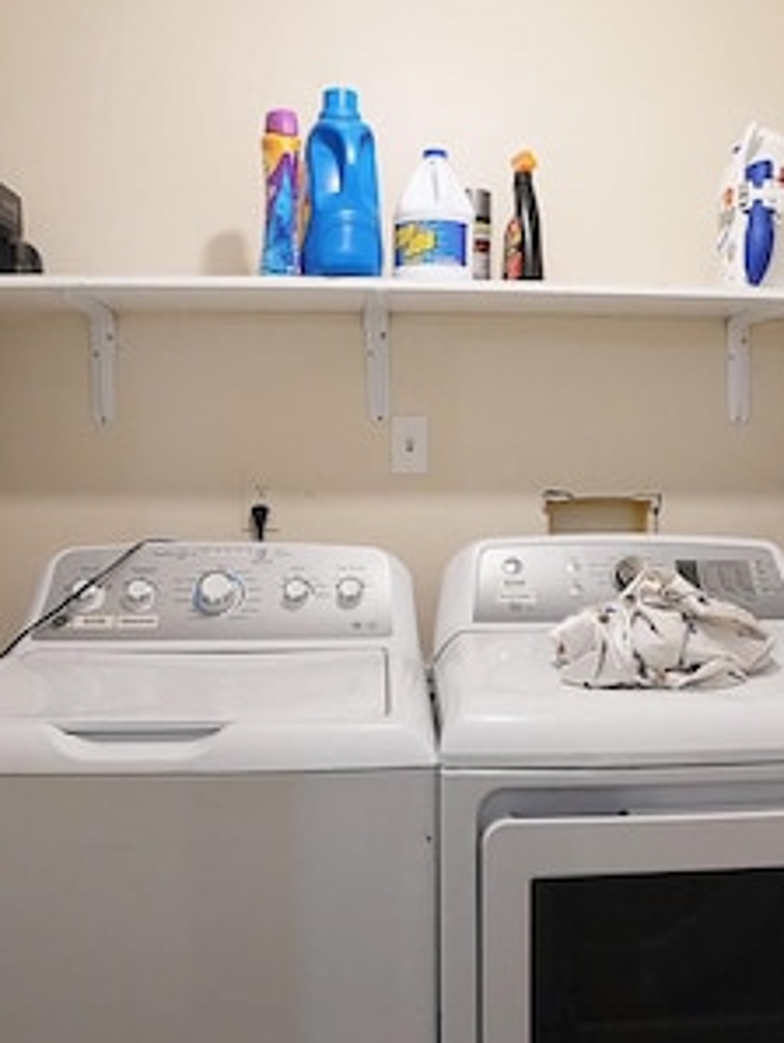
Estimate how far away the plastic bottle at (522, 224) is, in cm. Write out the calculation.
Opposite edges: (524, 150), (524, 281)
Real size ~ 26.4 cm
Size in pixels = 281 - 150 = 131 px
Focal length ~ 820 px
Distance from the camera = focal length * real size / size in pixels = 820 * 26.4 / 131 = 165.3 cm
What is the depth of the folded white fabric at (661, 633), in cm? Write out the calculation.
Opposite edges: (550, 636), (769, 636)
Real size ~ 31.7 cm
Size in pixels = 769 - 550 = 219 px
Distance from the camera = focal length * real size / size in pixels = 820 * 31.7 / 219 = 118.7 cm
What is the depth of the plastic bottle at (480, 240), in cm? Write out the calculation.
Opposite edges: (479, 187), (484, 281)
Real size ~ 19.2 cm
Size in pixels = sqrt((484 - 479)**2 + (281 - 187)**2) = 94 px
Distance from the camera = focal length * real size / size in pixels = 820 * 19.2 / 94 = 167.5 cm
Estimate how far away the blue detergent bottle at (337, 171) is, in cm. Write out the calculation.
Opposite edges: (342, 86), (342, 278)
Real size ~ 36.0 cm
Size in pixels = 278 - 86 = 192 px
Distance from the camera = focal length * real size / size in pixels = 820 * 36.0 / 192 = 153.8 cm
